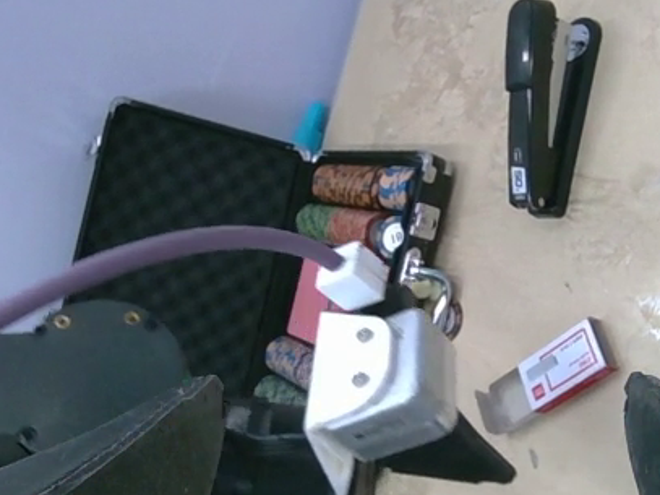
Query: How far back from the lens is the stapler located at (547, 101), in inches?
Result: Roughly 19.5 inches from the viewpoint.
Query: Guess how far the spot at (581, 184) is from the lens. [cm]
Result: Approximately 49.8 centimeters.
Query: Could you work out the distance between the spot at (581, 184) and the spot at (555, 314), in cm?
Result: That's roughly 9.6 centimeters.
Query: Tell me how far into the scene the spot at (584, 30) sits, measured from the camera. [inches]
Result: 20.3 inches, roughly.
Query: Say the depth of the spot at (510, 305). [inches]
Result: The camera is 20.9 inches from the spot at (510, 305).
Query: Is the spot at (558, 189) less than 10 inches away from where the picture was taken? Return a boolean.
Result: False
